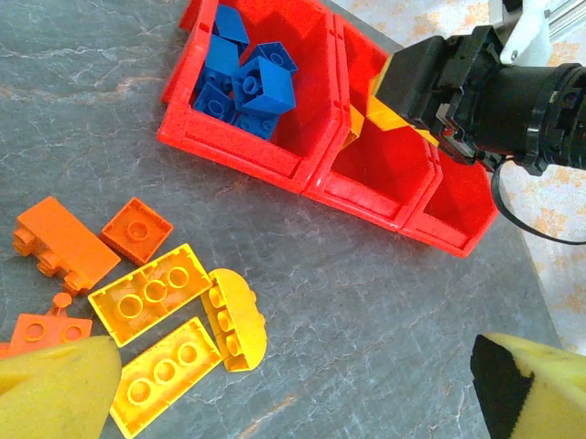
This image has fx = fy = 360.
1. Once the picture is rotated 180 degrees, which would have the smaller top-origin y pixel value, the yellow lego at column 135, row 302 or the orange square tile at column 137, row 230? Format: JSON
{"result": "the yellow lego"}
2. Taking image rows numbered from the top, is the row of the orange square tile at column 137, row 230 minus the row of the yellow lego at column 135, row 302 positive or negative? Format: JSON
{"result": "negative"}
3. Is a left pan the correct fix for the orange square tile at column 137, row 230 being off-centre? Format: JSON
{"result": "yes"}
